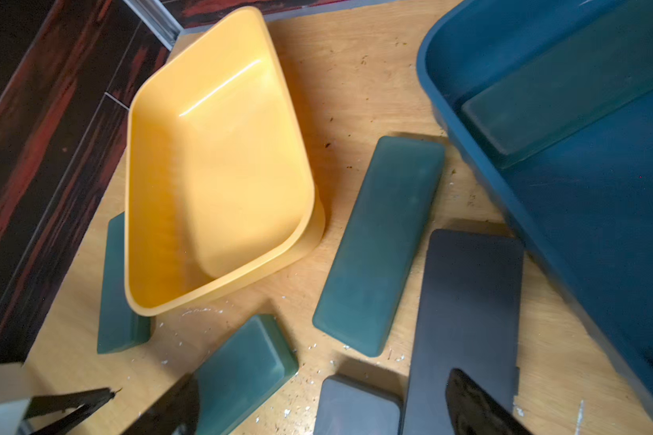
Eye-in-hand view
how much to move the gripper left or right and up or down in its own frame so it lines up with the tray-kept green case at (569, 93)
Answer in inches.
Right: 7.7 in and up: 3.4 in

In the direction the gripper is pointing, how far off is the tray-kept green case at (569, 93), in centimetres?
~17.7 cm

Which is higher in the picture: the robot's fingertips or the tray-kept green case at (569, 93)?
The tray-kept green case at (569, 93)

